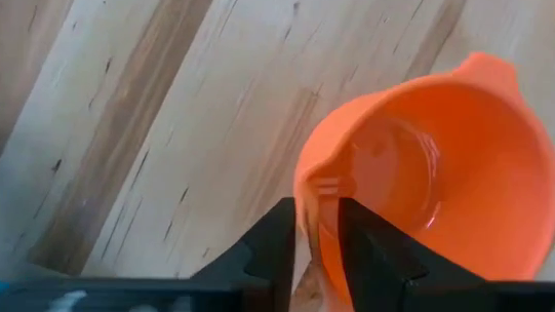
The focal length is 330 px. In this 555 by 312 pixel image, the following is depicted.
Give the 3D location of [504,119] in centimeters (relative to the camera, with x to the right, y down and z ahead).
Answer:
(7.4, -1.2, 10.5)

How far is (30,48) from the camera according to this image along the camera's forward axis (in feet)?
0.418

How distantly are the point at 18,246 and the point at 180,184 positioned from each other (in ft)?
0.222

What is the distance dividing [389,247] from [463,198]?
0.264ft

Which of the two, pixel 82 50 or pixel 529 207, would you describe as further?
pixel 82 50

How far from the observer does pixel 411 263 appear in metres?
0.063

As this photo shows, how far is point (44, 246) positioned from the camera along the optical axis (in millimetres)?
138

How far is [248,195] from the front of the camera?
0.481 ft

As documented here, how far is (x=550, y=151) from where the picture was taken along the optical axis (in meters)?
0.103

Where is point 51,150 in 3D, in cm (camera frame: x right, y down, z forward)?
(-8.9, -0.2, 13.3)

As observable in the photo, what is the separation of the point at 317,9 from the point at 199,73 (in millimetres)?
56

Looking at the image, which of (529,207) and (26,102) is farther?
(26,102)

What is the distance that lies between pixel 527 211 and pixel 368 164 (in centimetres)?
5.8

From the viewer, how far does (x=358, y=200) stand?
0.469ft

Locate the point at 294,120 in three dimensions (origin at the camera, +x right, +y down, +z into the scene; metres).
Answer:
(0.008, -0.015, 0.145)

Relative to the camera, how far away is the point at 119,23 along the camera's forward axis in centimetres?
13.0

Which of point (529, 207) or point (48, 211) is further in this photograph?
point (48, 211)

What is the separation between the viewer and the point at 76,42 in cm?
12.9

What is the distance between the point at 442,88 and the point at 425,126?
35 millimetres

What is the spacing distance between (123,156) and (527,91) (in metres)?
0.191

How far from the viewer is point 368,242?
7.5cm
